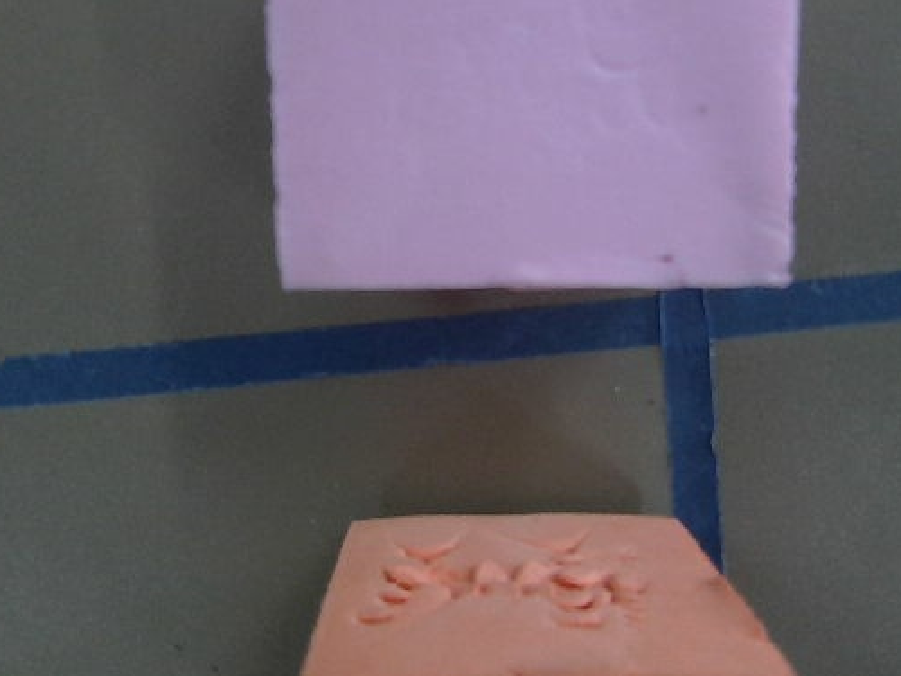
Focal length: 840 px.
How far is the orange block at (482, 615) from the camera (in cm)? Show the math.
Physical size ~ 6.1 cm
Edges: (319, 615), (756, 615)
Apparent size = 756 - 319 = 437 px
Distance = focal length * physical size / apparent size = 840 * 6.1 / 437 = 11.7 cm
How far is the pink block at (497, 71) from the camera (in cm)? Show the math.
Physical size ~ 6.2 cm
Edges: (272, 71), (795, 71)
Apparent size = 795 - 272 = 523 px
Distance = focal length * physical size / apparent size = 840 * 6.2 / 523 = 10.0 cm
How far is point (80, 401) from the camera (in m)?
0.16
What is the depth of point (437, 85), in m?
0.10
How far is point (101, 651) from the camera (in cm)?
16.7
